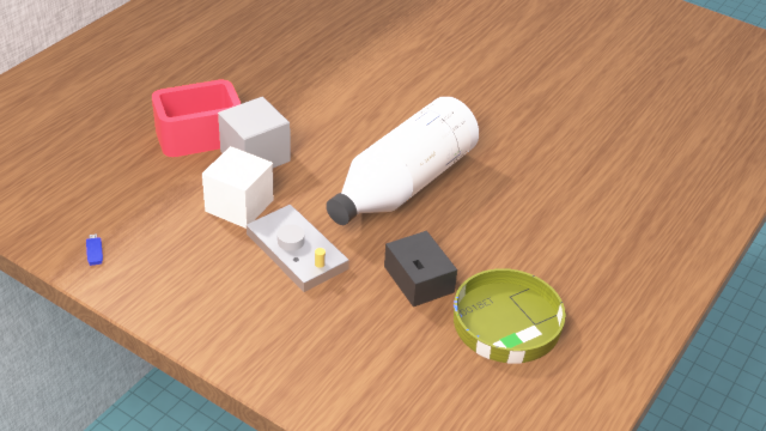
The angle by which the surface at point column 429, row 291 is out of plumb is 0°.
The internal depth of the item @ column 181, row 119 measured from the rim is 4.0 centimetres.
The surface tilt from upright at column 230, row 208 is 0°.
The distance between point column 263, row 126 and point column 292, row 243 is 15.2 centimetres.
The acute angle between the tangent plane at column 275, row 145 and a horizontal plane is 90°.
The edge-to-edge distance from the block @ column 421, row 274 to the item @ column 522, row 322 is 0.8 centimetres.
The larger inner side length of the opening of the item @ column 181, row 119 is 7.3 centimetres.
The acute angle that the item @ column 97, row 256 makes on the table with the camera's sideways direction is 75°.
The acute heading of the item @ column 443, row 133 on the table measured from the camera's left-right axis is 51°.
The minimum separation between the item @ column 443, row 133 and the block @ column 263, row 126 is 8.2 centimetres.
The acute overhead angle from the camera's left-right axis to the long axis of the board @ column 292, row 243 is 51°.
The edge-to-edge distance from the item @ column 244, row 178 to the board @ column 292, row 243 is 0.7 centimetres.
